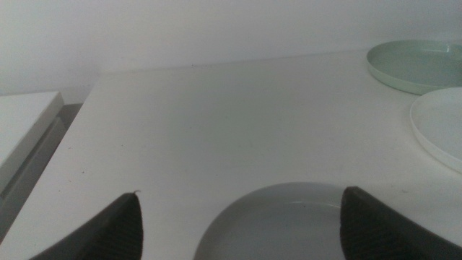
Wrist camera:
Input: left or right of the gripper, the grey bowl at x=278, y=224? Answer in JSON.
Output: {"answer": "right"}
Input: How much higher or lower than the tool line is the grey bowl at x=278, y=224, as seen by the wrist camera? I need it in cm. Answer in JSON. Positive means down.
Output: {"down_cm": 11.7}
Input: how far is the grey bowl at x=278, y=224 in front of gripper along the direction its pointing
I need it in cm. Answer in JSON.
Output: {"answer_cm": 14.2}
